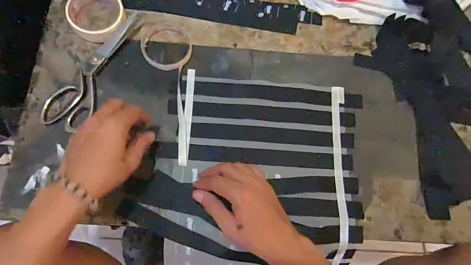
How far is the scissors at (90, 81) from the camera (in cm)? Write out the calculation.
Edges: (142, 18), (42, 122)
Actual size across the view ≈ 23.4 cm
Size in pixels = sqrt((142 - 42)^2 + (122 - 18)^2) = 144 px
Focal length ≈ 280 px
Depth = focal length * actual size / size in pixels = 280 * 23.4 / 144 = 45.5 cm
